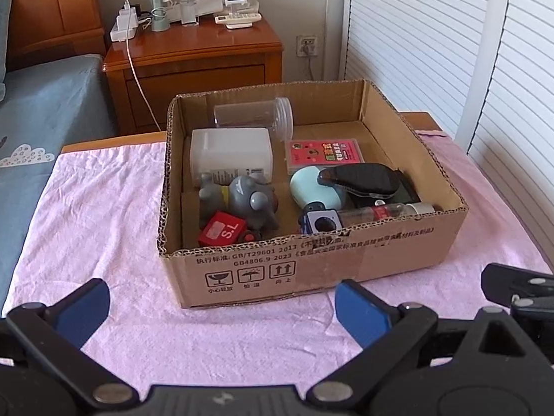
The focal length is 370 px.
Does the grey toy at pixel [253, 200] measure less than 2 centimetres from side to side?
no
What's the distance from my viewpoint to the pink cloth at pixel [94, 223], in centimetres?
It's roughly 39.2 centimetres from the lens.
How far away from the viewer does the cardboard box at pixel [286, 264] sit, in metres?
Depth: 0.272 metres.
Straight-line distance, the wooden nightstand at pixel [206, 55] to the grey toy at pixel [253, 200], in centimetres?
Looks like 69.3 centimetres.
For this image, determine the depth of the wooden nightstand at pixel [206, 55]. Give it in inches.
That's 35.8 inches.
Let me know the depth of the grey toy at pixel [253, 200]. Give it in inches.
It's 12.6 inches away.
